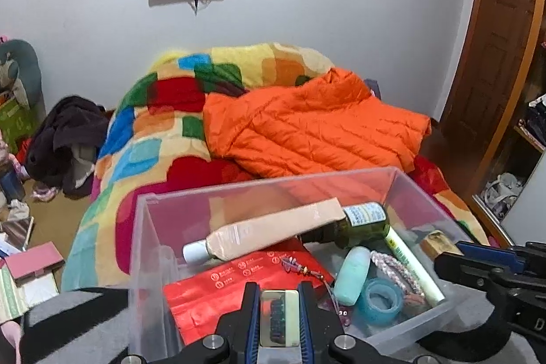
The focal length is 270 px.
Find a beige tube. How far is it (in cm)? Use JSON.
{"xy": [262, 228], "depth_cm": 22.9}
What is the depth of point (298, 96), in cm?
52.5
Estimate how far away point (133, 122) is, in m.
0.58
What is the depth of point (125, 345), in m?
0.17
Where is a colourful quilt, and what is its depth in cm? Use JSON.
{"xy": [148, 123], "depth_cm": 57.4}
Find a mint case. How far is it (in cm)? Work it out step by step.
Position in the image: (350, 277)
Edge pixels: (338, 271), (365, 281)
Apparent span = sqrt((365 - 338)**2 + (281 - 271)**2) = 29 px
Physical span ~ 2.5 cm
Depth = focal length * physical span / apparent span = 270 * 2.5 / 29 = 23.3 cm
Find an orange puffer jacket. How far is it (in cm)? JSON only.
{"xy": [315, 127], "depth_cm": 49.5}
